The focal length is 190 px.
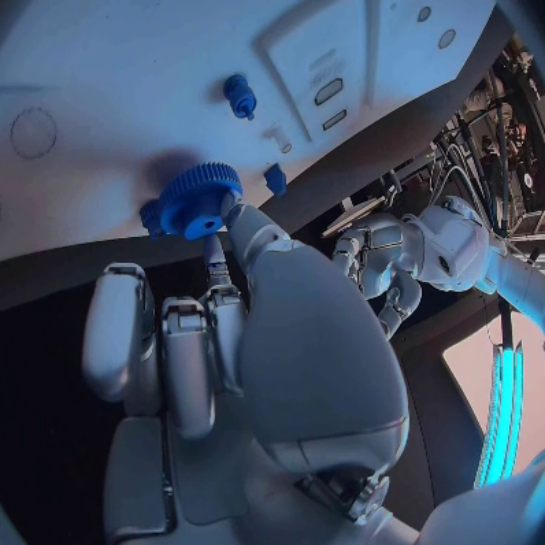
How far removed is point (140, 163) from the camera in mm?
84

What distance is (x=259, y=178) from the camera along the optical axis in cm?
18.5

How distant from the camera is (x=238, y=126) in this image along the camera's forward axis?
0.107 metres

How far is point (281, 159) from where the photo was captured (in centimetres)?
17.1

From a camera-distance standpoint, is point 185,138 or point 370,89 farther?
point 370,89

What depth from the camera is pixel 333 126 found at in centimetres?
14.5

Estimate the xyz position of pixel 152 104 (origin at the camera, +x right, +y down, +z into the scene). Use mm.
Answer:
(-55, -64, 61)

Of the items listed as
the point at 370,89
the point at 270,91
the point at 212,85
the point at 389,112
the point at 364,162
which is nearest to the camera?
the point at 212,85

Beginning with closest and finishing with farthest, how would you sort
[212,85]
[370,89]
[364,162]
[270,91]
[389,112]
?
[212,85] < [270,91] < [370,89] < [389,112] < [364,162]

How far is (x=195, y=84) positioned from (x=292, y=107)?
0.072m

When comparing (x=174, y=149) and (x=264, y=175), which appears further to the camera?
(x=264, y=175)

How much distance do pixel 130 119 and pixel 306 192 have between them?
283 mm

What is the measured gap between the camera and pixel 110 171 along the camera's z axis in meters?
0.072

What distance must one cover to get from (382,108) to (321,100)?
0.103 metres

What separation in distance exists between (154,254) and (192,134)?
160 mm

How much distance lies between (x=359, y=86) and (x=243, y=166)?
0.111 m

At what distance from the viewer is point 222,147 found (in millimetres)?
116

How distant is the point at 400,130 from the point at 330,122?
0.212m

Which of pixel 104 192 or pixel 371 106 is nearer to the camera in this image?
pixel 104 192

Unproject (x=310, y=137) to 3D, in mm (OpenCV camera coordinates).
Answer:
(37, -102, 156)

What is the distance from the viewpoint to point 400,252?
0.203 m

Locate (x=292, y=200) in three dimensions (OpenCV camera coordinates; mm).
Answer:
(35, -100, 310)

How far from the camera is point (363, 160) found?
29.5 centimetres
